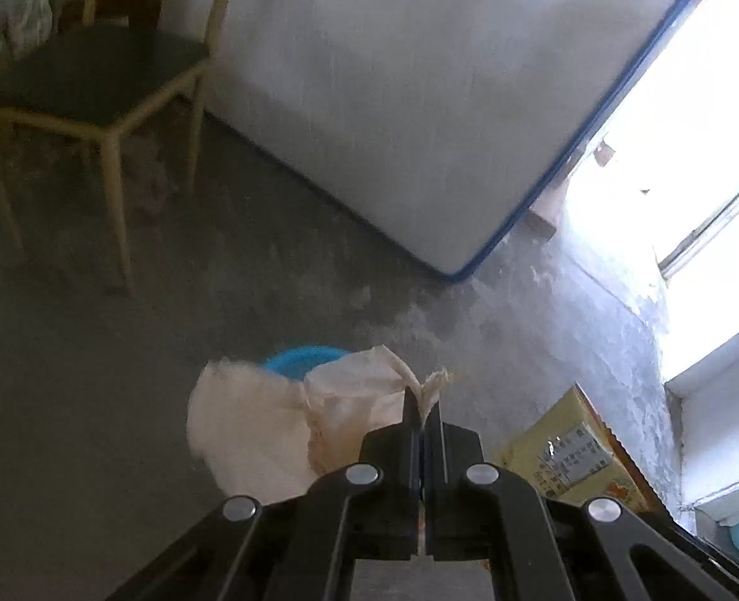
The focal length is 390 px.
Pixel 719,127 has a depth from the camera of 1654 millimeters.
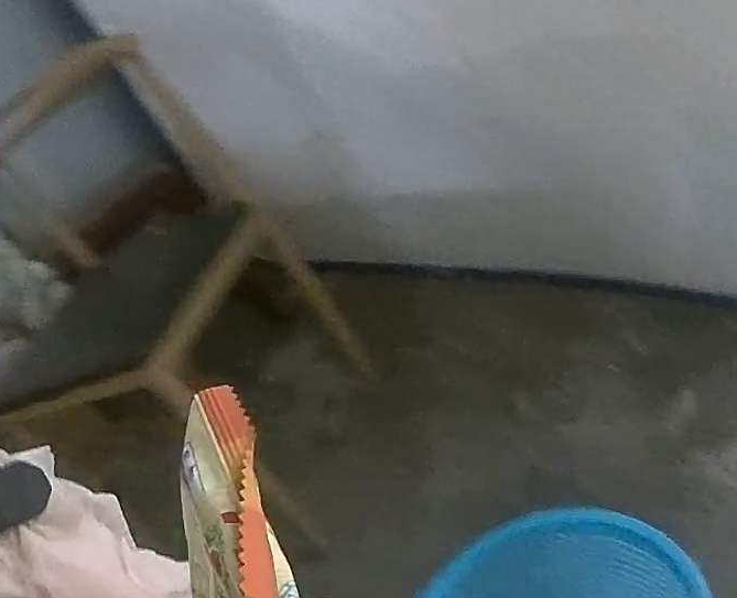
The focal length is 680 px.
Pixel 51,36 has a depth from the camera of 1583 millimeters.
